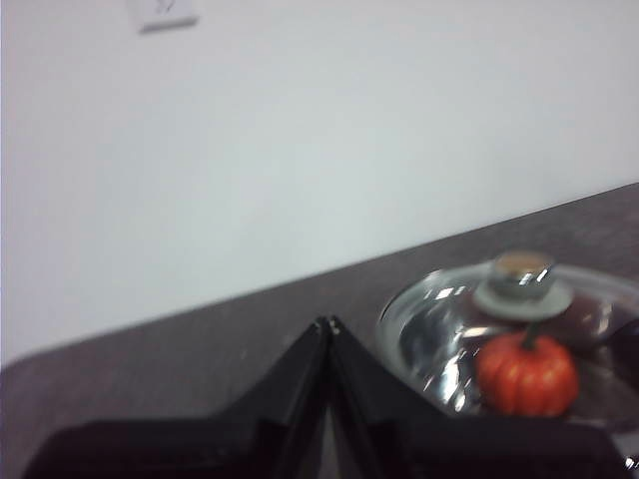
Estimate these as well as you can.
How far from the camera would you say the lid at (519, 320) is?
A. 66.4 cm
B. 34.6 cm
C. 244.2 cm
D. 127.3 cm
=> B
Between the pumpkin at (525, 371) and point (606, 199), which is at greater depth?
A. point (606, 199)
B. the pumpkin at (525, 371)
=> A
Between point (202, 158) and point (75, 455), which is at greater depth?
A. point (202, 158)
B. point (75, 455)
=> A
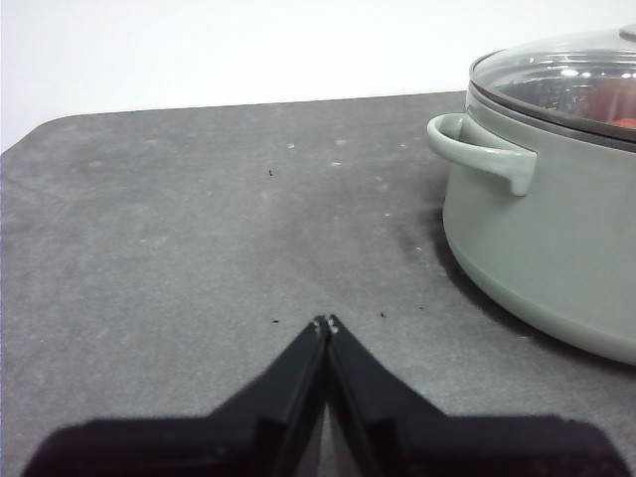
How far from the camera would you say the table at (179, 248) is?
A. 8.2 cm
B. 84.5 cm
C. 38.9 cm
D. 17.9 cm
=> C
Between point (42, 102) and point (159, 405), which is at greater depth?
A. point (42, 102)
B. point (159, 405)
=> A
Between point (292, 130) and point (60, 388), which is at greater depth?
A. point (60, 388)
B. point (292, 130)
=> B
